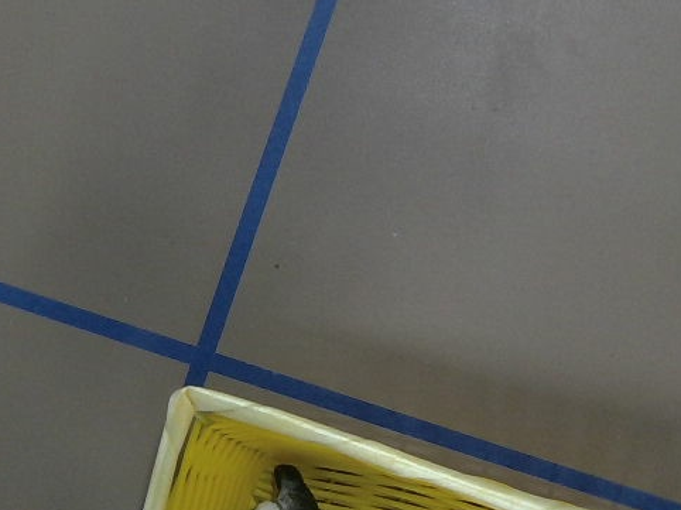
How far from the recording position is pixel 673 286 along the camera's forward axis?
34.0 cm

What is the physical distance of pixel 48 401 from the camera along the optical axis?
0.337 m

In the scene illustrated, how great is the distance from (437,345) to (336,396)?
2.30 inches

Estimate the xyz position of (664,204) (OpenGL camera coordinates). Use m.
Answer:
(0.170, 0.027, -0.340)

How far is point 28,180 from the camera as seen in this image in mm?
336

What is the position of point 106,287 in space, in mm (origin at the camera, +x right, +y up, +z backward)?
(-120, -17, -337)

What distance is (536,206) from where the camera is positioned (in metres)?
0.339

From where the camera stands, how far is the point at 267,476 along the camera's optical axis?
32.8 cm

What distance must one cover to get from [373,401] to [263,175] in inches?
5.14

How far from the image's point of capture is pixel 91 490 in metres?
0.337

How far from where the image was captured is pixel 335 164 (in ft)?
1.108

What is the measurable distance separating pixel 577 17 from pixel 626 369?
7.32 inches

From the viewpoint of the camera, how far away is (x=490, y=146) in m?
0.339

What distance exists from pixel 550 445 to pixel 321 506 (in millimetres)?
123

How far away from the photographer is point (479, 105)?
338 mm

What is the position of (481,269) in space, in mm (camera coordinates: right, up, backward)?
(73, -7, -339)

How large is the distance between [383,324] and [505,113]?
0.127m

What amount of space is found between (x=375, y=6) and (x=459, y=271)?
0.144m
